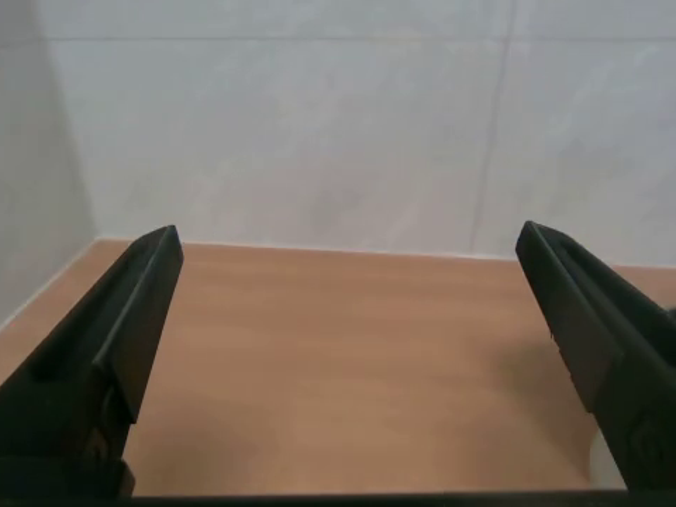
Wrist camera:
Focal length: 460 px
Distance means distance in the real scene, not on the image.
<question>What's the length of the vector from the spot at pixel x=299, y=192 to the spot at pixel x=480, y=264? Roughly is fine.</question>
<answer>Roughly 383 millimetres.</answer>
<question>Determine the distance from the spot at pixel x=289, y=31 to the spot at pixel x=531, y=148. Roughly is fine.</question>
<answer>Roughly 464 millimetres.</answer>
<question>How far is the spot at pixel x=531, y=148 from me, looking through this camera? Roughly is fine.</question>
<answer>Roughly 822 millimetres.</answer>
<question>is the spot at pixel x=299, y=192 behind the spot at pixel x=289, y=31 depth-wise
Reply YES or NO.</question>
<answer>YES.</answer>
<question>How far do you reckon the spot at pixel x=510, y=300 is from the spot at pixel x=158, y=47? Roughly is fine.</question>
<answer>Roughly 749 millimetres.</answer>
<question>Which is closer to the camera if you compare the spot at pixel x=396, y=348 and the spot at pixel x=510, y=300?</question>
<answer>The spot at pixel x=396, y=348.</answer>
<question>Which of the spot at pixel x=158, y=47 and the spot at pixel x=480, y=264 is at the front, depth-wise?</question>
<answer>The spot at pixel x=158, y=47.</answer>
